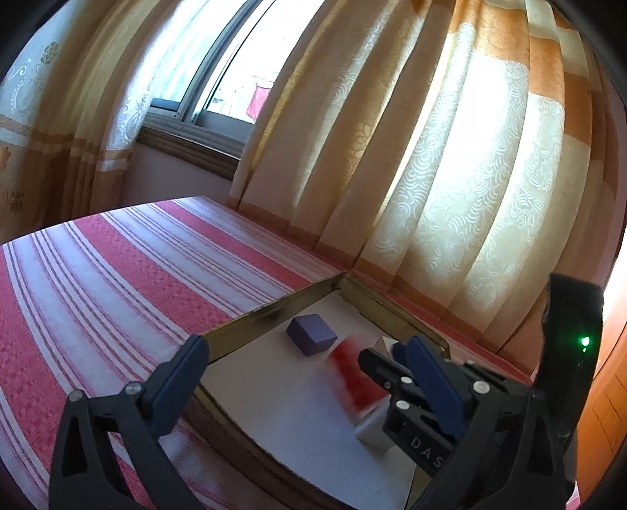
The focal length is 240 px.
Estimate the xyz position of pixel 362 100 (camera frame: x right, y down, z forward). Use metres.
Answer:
(0.108, -0.328, 0.375)

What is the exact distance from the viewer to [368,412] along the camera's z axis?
17.7 centimetres

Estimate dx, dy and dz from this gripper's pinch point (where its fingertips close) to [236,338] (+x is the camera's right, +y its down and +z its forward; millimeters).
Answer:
(-55, 20, 44)

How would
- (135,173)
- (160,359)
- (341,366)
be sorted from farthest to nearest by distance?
(135,173), (341,366), (160,359)

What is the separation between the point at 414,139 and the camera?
1.281ft

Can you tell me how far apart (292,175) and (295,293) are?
0.32 metres

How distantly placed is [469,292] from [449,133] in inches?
14.21

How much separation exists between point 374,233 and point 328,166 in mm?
165

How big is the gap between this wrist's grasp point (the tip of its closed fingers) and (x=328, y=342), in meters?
0.11

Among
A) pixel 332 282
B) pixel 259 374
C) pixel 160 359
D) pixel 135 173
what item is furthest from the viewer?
pixel 135 173

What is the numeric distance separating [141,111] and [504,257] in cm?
106.8

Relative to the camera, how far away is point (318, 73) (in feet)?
1.22

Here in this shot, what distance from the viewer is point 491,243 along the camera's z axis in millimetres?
432

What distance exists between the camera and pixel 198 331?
7.60 inches

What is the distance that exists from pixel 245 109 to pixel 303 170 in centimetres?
38.9

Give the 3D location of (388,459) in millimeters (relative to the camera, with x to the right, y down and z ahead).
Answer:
(69, 161, 145)

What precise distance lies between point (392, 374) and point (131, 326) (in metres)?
0.20

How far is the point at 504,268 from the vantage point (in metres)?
0.42

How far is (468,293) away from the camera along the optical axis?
47.7 cm

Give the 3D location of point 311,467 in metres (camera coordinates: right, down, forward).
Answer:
(0.003, 0.137, 0.122)

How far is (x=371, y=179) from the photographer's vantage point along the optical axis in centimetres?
43.2

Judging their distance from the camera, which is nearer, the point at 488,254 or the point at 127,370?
the point at 127,370

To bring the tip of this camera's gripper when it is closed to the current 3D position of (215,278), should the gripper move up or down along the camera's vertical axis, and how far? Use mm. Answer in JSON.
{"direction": "up", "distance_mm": 23}

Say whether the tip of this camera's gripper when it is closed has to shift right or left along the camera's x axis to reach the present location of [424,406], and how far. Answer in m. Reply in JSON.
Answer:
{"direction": "right", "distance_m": 0.062}

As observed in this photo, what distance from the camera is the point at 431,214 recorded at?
471 millimetres

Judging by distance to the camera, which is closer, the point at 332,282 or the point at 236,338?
the point at 236,338

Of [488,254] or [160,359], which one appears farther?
[488,254]
